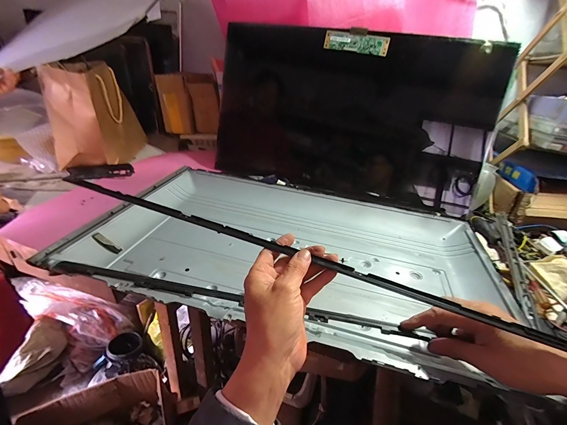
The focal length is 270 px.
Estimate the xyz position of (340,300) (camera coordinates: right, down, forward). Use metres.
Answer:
(0.091, 0.141, 0.440)

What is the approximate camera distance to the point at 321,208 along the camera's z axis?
2.150ft

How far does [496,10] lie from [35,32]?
1.555 m

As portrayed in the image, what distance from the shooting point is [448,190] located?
7.976 feet

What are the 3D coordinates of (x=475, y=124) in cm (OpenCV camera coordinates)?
(163.4, -74.7, 233.5)

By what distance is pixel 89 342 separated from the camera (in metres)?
1.030

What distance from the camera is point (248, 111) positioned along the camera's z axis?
4.513ft

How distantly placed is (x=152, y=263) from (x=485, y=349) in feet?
1.605

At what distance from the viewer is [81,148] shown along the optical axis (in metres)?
0.707

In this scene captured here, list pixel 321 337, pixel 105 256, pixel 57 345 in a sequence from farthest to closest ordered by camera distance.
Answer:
pixel 57 345
pixel 105 256
pixel 321 337

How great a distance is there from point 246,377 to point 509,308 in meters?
0.420

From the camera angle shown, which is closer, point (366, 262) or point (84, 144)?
point (366, 262)

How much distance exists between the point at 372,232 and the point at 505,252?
270 mm

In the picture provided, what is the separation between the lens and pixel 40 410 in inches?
29.91

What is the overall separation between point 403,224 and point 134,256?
564 millimetres

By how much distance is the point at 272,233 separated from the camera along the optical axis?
1.945 feet

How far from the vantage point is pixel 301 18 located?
684 mm

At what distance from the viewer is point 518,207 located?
2.149ft

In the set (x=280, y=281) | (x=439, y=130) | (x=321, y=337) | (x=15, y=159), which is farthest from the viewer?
(x=439, y=130)

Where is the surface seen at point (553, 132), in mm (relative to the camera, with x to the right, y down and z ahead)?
(571, -170, 581)

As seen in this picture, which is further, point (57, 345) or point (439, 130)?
point (439, 130)

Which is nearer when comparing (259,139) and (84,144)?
(84,144)

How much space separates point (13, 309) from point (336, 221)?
0.621 m
